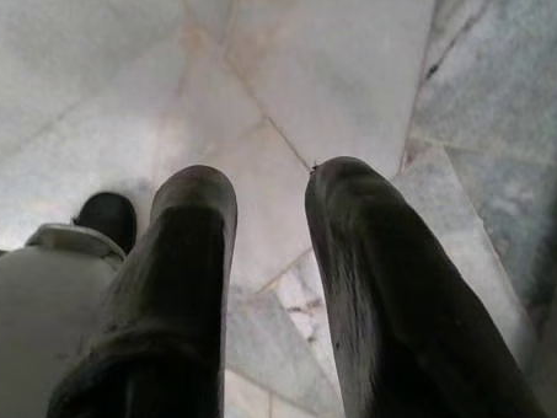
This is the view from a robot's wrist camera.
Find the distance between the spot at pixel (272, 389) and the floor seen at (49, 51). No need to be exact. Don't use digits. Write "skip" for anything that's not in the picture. fifty-one centimetres
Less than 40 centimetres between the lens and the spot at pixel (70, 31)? nope
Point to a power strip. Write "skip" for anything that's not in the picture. skip
